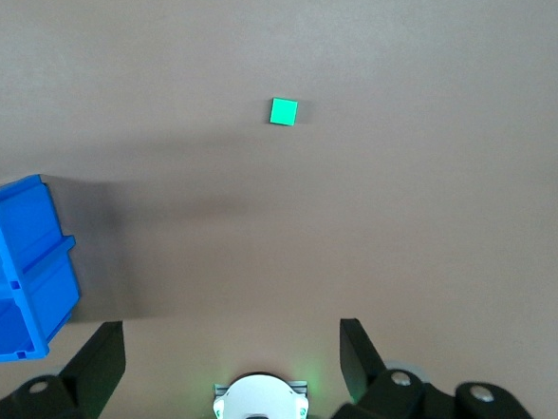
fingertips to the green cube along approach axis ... 39.0 cm.
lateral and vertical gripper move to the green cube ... 5.3 cm to the right, then 13.9 cm up.
